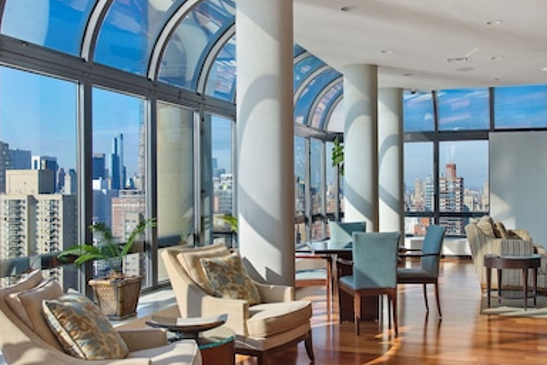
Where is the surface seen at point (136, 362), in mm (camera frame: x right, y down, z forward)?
(-663, 873, 2957)

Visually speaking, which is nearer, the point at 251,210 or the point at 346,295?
the point at 251,210

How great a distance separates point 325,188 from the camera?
1244 cm

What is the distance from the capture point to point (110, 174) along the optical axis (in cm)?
603

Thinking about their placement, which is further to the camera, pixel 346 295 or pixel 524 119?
pixel 524 119

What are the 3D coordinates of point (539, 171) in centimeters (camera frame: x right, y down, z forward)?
(522, -21, 1152)

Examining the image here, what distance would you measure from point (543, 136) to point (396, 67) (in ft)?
14.5

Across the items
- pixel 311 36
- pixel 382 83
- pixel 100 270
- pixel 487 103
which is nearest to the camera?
pixel 100 270

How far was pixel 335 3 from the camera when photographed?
575 centimetres

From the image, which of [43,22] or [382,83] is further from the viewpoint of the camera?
[382,83]

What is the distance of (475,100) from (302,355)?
28.5 ft

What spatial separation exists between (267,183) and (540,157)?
8.33 m

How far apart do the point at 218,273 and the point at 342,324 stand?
2010 mm

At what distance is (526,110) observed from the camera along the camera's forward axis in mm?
11859

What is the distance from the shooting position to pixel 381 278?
18.9ft

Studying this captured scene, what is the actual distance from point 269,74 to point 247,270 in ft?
5.57

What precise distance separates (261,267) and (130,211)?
6.02 feet

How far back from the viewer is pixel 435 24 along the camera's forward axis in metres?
6.47

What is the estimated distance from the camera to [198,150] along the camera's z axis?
7.53 metres

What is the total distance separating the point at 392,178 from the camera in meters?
10.2

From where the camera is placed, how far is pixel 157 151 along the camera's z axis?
22.0 feet

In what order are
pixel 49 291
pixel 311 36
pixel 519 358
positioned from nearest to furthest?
pixel 49 291
pixel 519 358
pixel 311 36

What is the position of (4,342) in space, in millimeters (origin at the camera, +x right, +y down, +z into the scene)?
(-1289, 771, 2968)
